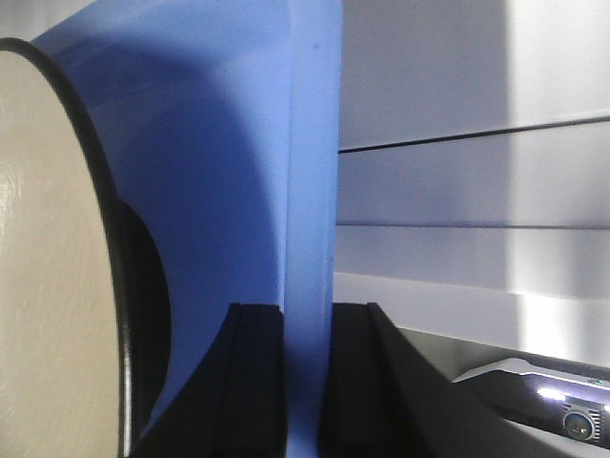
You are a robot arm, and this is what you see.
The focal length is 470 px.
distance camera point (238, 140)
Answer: Depth: 163 mm.
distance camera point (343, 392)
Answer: Depth: 75 mm.
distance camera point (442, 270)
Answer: Depth: 205 mm.
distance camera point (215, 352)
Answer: Depth: 85 mm.
